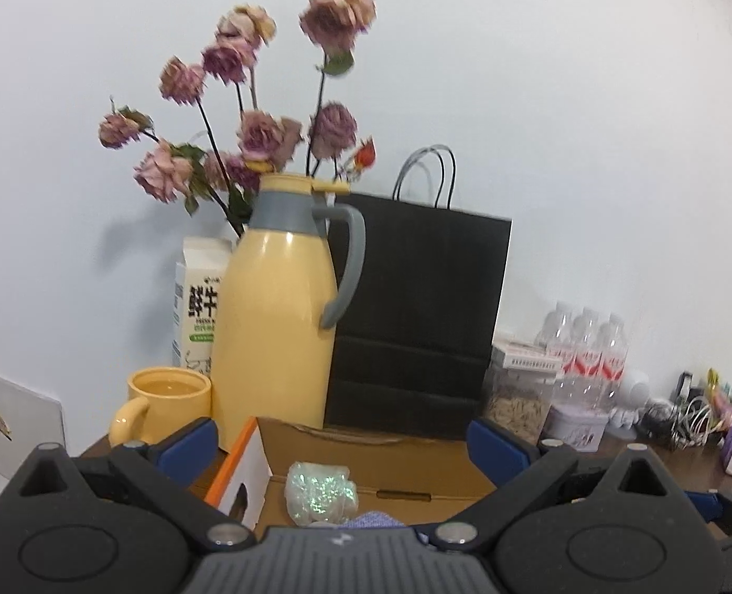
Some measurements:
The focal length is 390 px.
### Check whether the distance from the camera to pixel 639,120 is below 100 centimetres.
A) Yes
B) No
A)

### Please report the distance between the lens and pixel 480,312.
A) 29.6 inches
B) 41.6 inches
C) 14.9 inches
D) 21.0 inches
D)

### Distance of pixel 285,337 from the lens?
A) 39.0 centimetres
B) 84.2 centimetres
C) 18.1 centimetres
A)

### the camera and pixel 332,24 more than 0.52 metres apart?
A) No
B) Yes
A)

